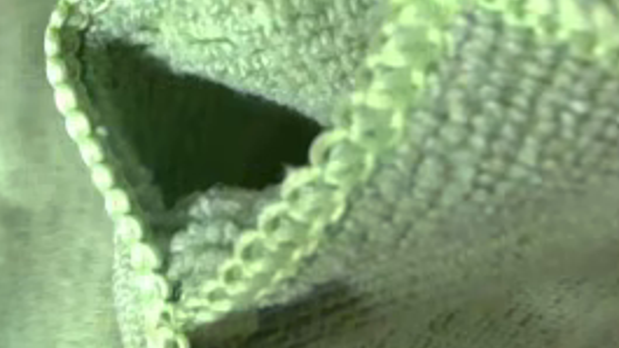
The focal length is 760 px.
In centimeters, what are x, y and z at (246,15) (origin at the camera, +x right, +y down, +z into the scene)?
(-0.8, -2.0, 9.4)

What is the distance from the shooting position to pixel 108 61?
0.331ft

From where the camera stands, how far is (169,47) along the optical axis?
100 millimetres

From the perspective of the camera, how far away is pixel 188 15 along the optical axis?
0.097 m

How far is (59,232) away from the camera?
0.195 m

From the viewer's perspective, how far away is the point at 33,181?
19.4 cm

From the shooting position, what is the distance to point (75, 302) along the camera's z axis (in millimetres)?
194

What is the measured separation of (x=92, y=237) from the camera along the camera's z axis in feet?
0.632

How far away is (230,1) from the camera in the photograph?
9.4 cm

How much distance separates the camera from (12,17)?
0.632ft
